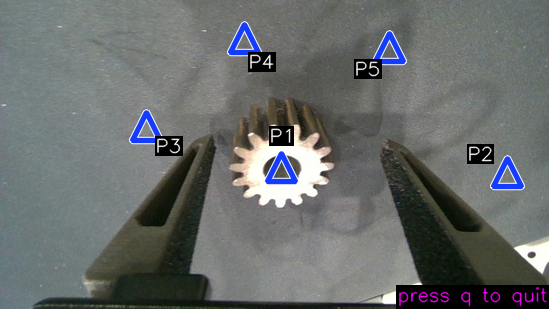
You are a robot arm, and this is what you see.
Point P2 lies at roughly 0.155 metres from the camera.
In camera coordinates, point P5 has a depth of 0.113 metres.
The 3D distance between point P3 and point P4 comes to 0.060 metres.
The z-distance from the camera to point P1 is 0.120 metres.
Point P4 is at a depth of 0.108 metres.
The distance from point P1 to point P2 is 0.133 metres.
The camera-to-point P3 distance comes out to 0.127 metres.
